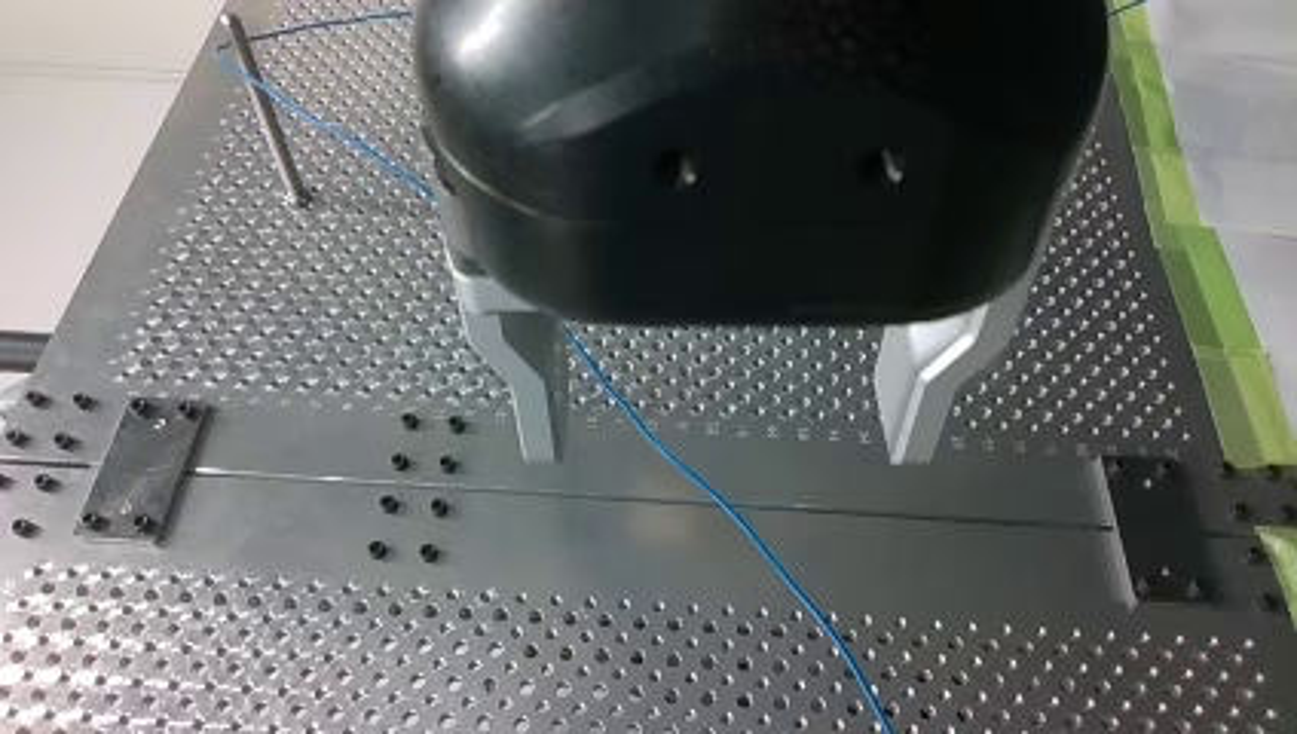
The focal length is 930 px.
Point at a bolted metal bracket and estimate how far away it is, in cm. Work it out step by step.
Position in the image: (126, 509)
Edge pixels: (115, 540), (174, 402)
Size in the image = sqrt((174 - 115)^2 + (540 - 402)^2) = 150 px
Physical size ≈ 9.5 cm
Depth = focal length * physical size / size in the image = 930 * 9.5 / 150 = 58.9 cm
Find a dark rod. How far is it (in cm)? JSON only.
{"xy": [273, 129], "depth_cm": 65.0}
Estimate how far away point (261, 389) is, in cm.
61.3
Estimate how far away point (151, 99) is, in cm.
173.7
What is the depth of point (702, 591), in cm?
54.4
